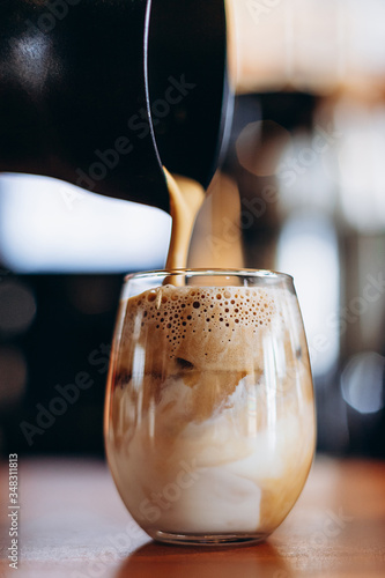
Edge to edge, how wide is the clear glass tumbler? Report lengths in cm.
8.8 centimeters
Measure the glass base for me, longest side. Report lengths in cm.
4.8 centimeters
